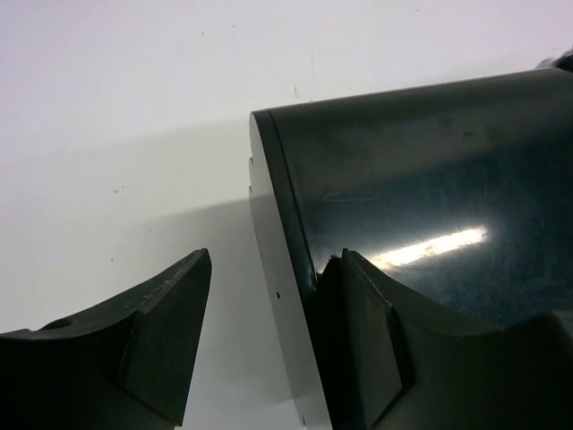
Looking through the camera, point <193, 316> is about 13cm away.
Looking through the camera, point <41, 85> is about 35cm away.
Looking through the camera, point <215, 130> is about 36cm away.
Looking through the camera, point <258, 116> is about 17cm away.
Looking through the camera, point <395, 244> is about 16cm away.
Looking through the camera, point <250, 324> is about 31cm away.
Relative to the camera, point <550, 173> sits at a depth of 17cm.
